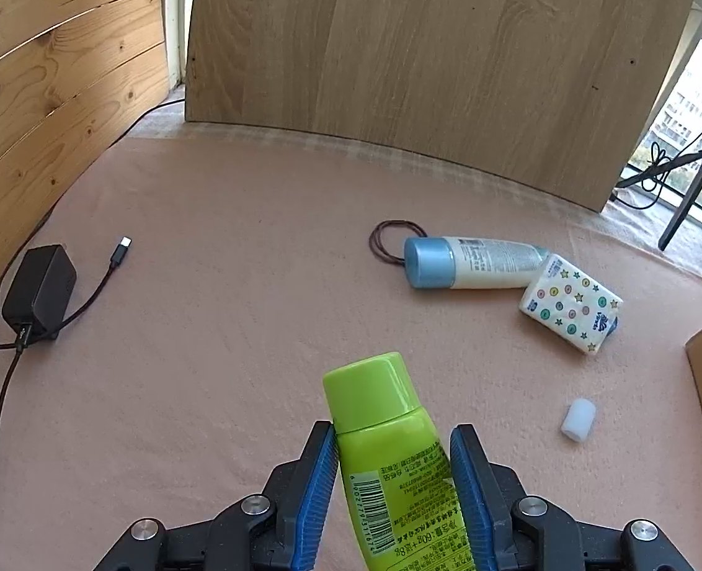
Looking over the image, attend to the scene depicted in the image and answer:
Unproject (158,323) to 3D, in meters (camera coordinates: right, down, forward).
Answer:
(-0.136, 0.023, 0.244)

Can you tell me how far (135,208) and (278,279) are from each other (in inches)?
6.70

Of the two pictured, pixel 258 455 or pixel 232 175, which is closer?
pixel 258 455

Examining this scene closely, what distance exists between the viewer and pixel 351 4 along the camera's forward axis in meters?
0.320

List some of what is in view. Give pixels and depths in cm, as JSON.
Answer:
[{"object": "green tube", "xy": [417, 517], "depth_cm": 9.9}, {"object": "pink table", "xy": [206, 281], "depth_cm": 27.1}]

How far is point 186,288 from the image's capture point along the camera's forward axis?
26.5cm

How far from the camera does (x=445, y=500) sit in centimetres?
10.1

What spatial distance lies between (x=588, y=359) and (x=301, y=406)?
22.9cm

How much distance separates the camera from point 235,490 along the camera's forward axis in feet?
0.602

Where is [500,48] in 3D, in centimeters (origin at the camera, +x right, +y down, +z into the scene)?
(14.5, -25.5, 32.4)

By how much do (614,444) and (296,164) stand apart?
15.02 inches

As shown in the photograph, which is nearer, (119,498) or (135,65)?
(119,498)

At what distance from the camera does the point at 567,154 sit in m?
0.379

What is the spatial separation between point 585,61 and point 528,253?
0.244 m

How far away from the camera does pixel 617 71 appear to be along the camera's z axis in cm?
30.0

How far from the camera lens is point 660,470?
204 mm

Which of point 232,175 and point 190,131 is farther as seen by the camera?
point 190,131

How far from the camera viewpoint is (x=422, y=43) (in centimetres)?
33.7
